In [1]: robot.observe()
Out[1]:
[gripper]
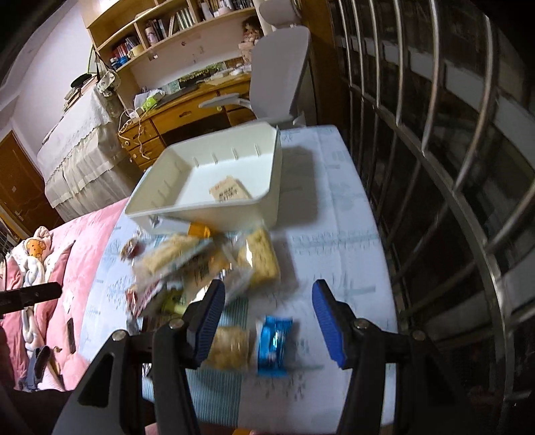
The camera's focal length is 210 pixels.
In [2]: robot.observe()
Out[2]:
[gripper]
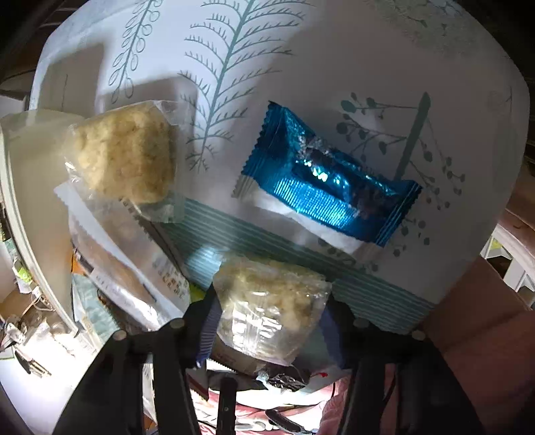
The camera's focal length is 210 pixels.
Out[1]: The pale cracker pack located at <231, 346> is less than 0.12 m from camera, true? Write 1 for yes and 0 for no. 0
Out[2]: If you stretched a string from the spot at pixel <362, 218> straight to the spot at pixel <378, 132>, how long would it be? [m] Best guess: 0.041 m.
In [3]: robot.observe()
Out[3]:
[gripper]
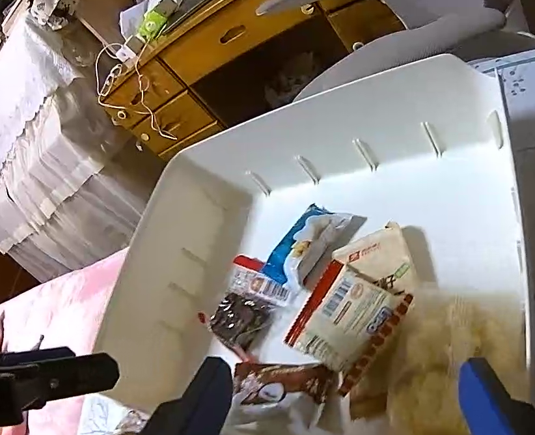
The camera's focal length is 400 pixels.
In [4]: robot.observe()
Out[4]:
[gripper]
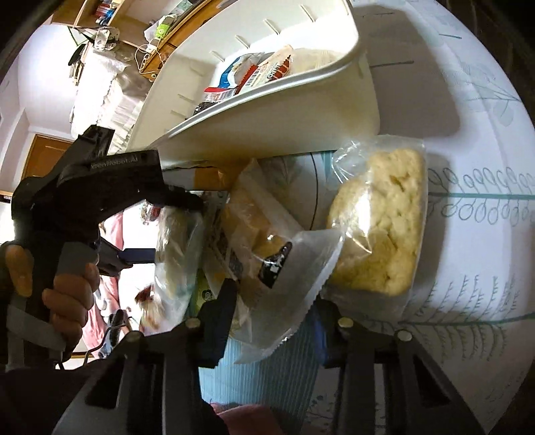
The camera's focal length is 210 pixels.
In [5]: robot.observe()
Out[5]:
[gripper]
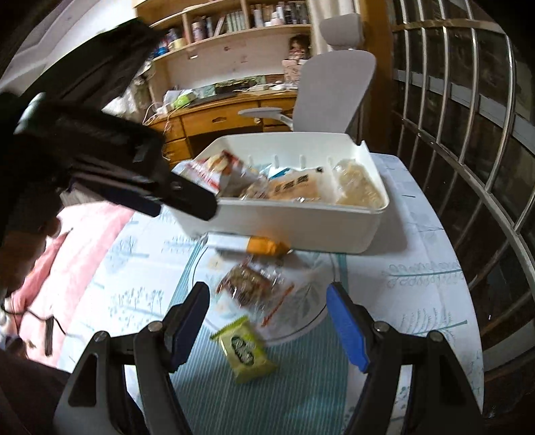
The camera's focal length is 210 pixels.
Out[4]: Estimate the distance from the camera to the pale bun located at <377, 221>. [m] Depth: 0.091 m.
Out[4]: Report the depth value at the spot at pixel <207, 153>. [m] Depth: 0.159 m.
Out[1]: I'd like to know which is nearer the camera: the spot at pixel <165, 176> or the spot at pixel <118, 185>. That would be the spot at pixel <165, 176>.
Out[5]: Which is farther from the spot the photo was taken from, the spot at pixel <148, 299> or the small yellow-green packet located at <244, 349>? The spot at pixel <148, 299> sits farther back.
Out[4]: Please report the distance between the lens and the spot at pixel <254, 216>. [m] Around 0.125 m.
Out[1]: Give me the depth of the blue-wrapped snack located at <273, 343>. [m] 0.222 m from the camera.
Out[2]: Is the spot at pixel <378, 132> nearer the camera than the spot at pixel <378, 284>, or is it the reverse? Pretty sure it's the spot at pixel <378, 132>.
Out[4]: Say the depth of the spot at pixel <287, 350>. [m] Maybe 0.148 m.
